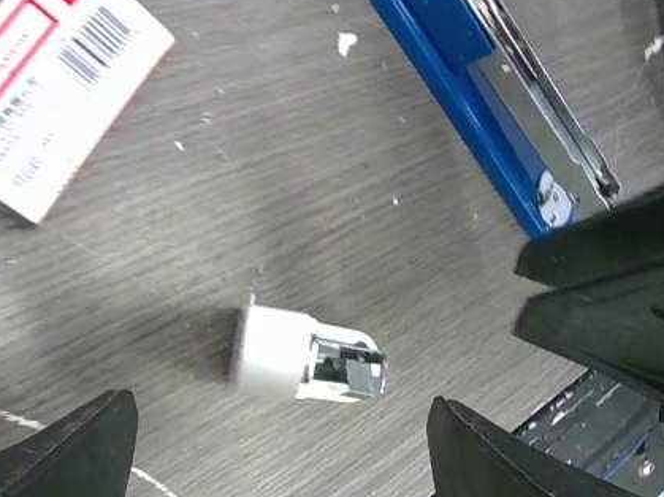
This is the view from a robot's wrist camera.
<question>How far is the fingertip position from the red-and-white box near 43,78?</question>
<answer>Around 0.104 meters, I'd say.</answer>
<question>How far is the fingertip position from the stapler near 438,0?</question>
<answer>Around 0.173 meters, I'd say.</answer>
